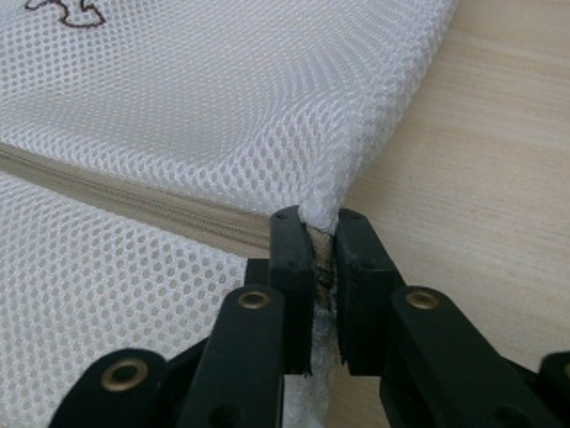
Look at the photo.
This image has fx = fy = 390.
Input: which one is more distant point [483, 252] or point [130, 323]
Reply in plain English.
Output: Point [483, 252], by depth.
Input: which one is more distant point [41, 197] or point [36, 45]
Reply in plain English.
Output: Point [36, 45], by depth.
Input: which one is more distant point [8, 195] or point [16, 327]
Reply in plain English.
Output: Point [8, 195], by depth.
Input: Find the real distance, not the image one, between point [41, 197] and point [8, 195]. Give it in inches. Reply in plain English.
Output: Straight line: 0.7 in.
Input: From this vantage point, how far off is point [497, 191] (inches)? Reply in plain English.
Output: 5.7 in or so.
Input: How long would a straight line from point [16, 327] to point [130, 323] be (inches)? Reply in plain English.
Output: Just about 1.7 in.
